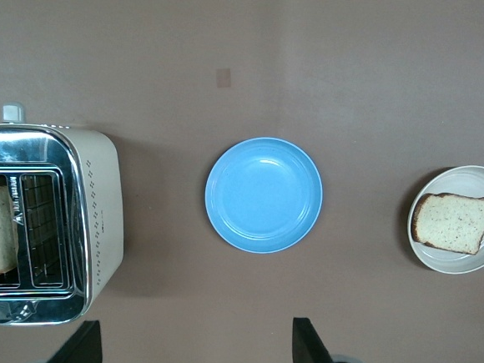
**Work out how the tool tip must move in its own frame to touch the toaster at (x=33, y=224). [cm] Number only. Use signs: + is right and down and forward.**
(-21.7, -1.8, +23.0)

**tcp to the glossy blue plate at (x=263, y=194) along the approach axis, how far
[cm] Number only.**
40.2

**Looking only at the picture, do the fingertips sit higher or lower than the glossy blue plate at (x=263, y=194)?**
lower

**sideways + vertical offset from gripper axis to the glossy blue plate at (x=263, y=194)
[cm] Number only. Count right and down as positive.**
(+8.5, -4.3)

